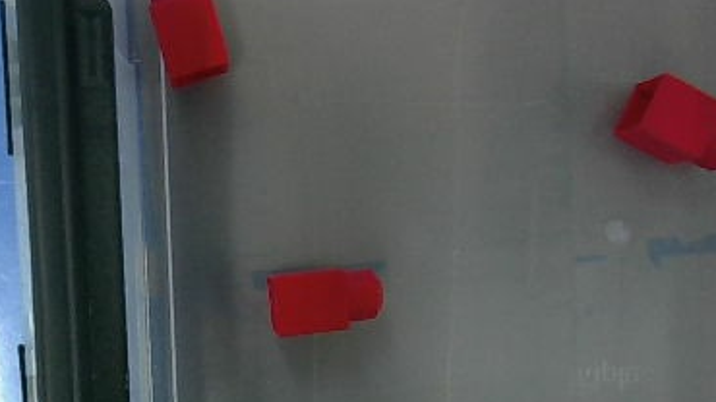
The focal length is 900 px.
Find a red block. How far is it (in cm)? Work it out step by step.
Location: (190, 39)
Endpoints: (156, 28), (215, 11)
Span in pixels = √((215 - 156)² + (28 - 11)²) = 61 px
Actual span ≈ 3.0 cm
Depth = focal length × actual span / span in pixels = 900 × 3.0 / 61 = 44.3 cm
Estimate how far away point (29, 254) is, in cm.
31.4
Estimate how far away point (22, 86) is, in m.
0.307
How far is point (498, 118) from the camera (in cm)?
48.5
